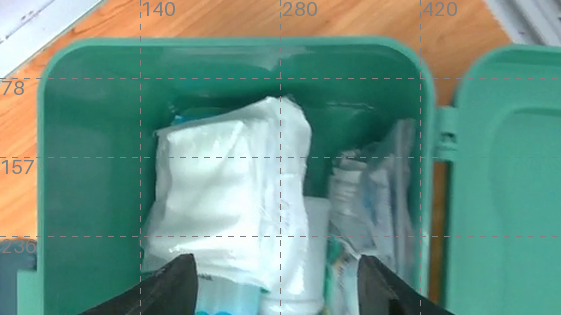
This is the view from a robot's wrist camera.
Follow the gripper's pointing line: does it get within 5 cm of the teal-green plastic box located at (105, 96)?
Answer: no
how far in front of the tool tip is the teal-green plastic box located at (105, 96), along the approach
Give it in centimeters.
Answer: approx. 10.6 cm
